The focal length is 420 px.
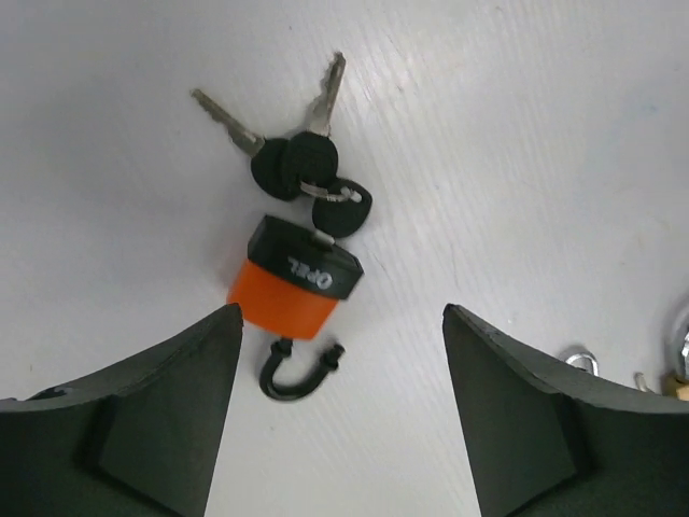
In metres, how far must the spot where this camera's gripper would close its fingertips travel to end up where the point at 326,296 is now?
0.023

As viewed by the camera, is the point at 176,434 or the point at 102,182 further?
the point at 102,182

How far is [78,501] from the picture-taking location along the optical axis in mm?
64

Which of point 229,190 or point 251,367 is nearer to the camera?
point 229,190

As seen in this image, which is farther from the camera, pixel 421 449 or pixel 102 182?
pixel 421 449

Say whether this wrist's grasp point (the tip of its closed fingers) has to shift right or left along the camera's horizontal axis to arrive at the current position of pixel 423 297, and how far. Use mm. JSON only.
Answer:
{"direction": "right", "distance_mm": 39}

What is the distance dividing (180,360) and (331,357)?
116 mm

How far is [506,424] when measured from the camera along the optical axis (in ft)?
0.302

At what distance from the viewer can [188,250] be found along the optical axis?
174mm

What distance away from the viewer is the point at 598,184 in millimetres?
203

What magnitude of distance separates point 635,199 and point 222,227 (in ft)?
0.659

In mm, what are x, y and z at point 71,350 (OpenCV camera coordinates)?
(-118, 37, 180)

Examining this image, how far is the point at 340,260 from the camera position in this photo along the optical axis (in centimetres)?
17.1

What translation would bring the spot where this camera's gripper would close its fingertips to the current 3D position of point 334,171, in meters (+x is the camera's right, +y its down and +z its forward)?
(-0.003, -0.054, 0.016)

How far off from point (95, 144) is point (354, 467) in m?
0.208

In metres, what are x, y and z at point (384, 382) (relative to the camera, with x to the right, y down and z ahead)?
(0.020, 0.062, 0.223)

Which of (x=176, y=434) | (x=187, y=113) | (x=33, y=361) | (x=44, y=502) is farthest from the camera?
(x=33, y=361)

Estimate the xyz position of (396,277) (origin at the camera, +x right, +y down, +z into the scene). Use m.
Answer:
(0.023, 0.006, 0.199)

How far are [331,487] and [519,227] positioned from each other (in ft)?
0.588

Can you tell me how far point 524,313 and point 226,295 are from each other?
153mm

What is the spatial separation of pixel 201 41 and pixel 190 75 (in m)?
0.012

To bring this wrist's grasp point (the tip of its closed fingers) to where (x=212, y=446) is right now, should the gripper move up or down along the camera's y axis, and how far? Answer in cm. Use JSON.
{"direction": "down", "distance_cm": 3.4}

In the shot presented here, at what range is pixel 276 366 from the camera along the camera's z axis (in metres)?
0.199

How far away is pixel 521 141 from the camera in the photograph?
18.6cm

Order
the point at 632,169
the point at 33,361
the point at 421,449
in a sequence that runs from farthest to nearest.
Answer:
the point at 421,449 > the point at 632,169 > the point at 33,361

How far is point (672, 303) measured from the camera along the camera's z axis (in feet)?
0.804

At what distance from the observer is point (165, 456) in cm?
8.8
